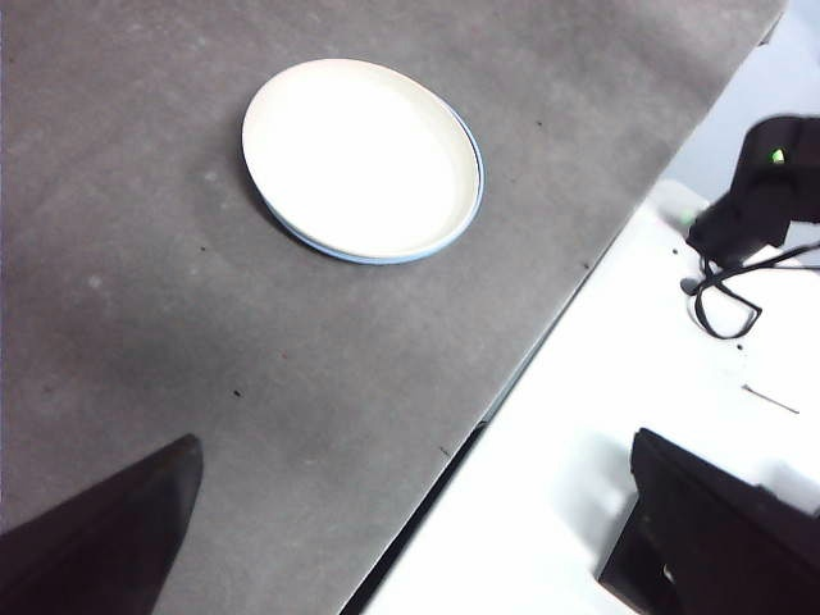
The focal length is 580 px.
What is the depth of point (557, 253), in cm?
53.3
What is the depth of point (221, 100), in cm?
52.4
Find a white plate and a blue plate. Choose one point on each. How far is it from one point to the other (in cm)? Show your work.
White plate: pixel (363, 159), depth ≈ 52.1 cm
Blue plate: pixel (372, 259), depth ≈ 47.4 cm
Offset across the image ≈ 9.4 cm
Depth offset = 52.1 - 47.4 = 4.7 cm
Distance = √(offset across the image² + depth offset²) = √(9.4² + 4.7²) = 10.5 cm
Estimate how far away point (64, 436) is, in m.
0.389
